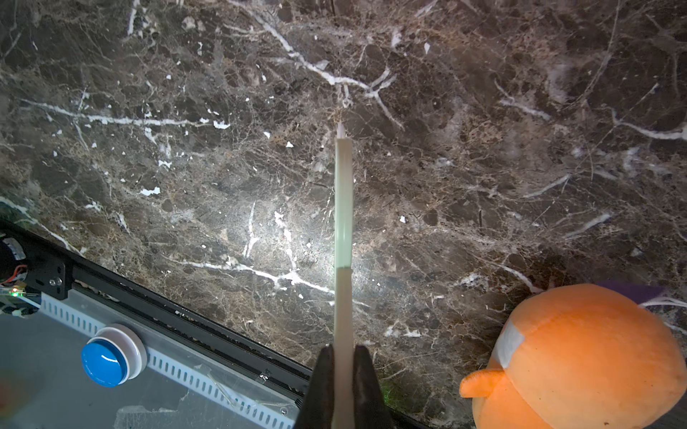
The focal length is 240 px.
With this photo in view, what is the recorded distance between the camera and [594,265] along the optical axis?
24.3 centimetres

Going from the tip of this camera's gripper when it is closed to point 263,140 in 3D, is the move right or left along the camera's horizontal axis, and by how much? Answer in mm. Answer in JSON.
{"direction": "left", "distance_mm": 87}

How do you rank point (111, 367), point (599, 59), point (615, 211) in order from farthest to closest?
point (111, 367) > point (615, 211) > point (599, 59)

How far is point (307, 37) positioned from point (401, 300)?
28.8 centimetres

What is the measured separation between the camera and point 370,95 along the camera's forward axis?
24.7 centimetres

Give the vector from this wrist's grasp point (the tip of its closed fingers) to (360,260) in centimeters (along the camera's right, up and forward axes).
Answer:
(2.4, 0.9, 19.2)

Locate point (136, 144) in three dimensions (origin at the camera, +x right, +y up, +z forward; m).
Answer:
(-0.261, 0.094, 0.307)

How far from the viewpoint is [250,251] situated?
311 mm

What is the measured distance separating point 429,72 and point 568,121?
0.438 ft

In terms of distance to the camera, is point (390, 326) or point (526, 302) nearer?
point (526, 302)

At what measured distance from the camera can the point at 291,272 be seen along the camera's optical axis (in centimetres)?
30.7

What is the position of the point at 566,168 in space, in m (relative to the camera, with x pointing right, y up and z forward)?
(0.216, 0.049, 0.230)

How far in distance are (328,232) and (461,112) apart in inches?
7.12

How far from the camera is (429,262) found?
27.3 centimetres

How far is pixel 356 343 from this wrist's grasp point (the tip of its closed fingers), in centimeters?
23.7

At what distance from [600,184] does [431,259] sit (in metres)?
0.167

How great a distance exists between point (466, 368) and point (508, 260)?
0.134 meters

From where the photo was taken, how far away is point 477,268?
26.5cm

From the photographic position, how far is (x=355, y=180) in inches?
10.55

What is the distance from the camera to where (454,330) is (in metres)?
0.284

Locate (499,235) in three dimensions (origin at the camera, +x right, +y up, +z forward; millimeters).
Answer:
(167, -12, 253)

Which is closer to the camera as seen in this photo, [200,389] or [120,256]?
[120,256]

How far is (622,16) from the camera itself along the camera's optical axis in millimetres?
201

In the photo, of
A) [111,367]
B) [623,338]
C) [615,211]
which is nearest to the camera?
[623,338]

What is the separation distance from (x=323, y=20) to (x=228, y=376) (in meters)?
0.445

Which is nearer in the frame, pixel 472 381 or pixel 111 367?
pixel 472 381

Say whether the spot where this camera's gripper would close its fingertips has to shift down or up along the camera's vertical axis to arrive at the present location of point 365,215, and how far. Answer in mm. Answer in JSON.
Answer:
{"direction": "up", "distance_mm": 58}
